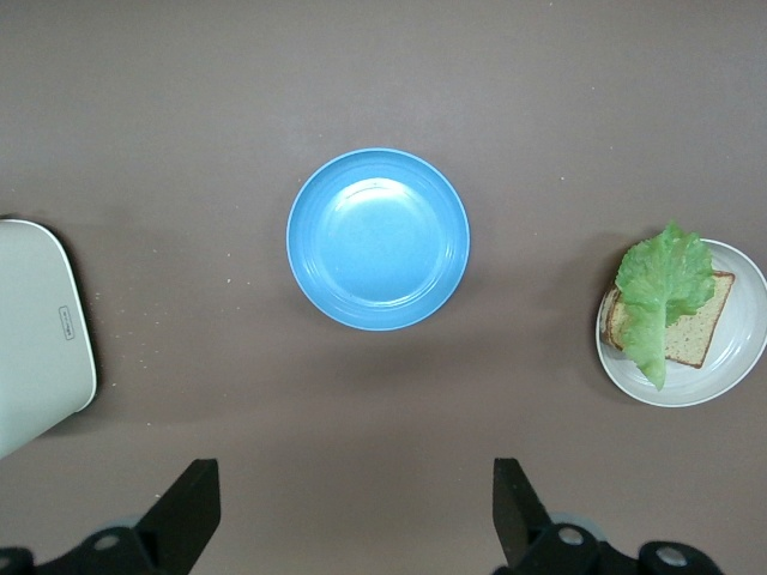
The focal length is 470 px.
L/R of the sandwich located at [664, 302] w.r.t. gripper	right
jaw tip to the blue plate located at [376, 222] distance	37.9 centimeters
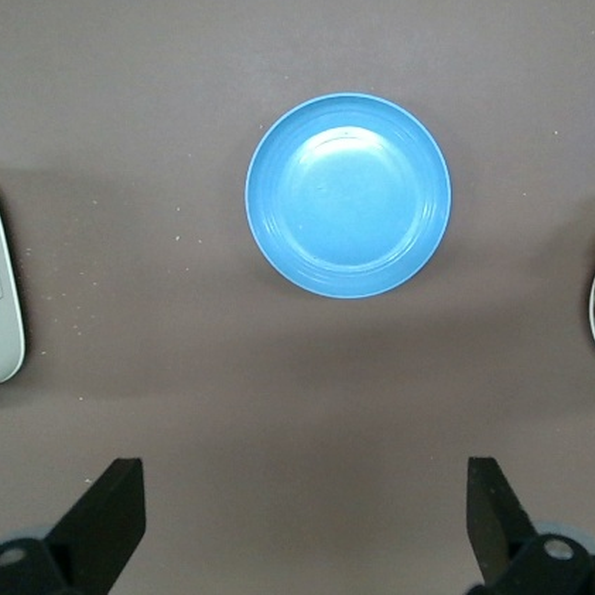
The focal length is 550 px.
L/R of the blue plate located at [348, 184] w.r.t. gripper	right
